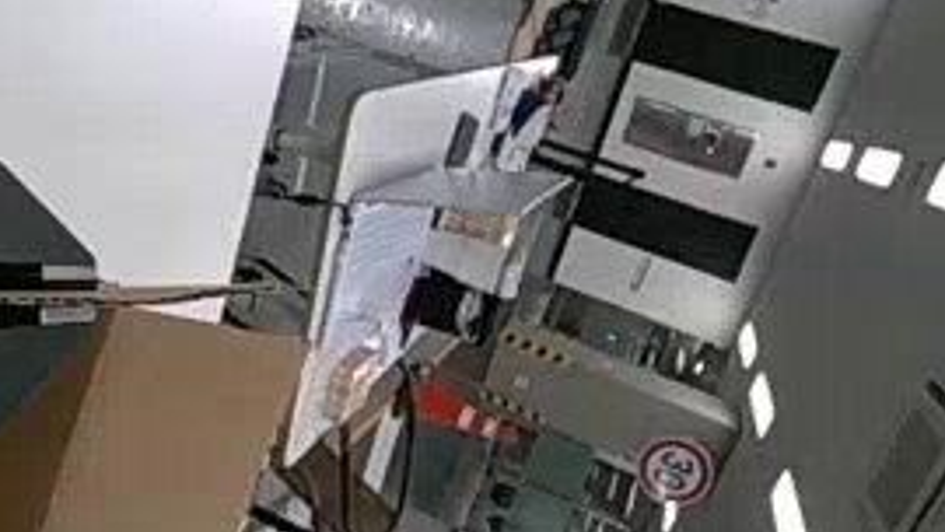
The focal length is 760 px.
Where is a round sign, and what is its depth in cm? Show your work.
Location: (673, 463)
Endpoints: (642, 472), (712, 472)
Apparent size = 712 - 642 = 70 px
Actual size ~ 41.9 cm
Distance from the camera = focal length * actual size / apparent size = 760 * 41.9 / 70 = 454.9 cm
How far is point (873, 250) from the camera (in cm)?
581.1
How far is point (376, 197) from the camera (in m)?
1.023
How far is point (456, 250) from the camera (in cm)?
143.9
